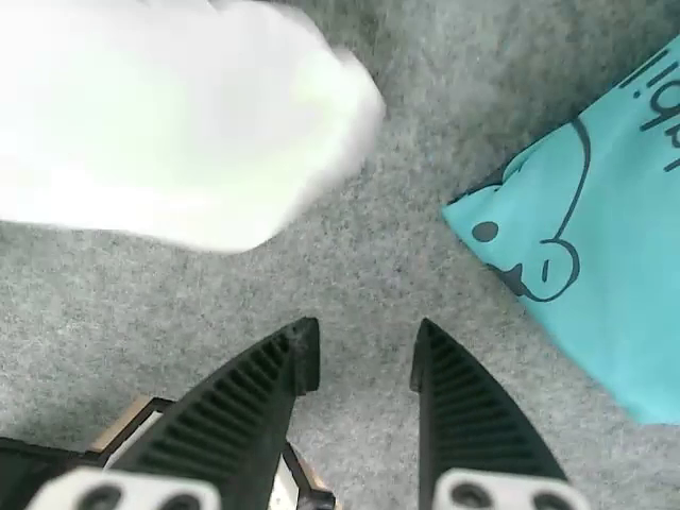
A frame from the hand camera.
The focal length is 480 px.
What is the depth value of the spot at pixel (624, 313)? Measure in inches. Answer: 8.2
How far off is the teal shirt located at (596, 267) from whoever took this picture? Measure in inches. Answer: 8.0
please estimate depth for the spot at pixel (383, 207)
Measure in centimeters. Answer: 21.2
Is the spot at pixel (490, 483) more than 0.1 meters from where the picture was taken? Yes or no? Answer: No.
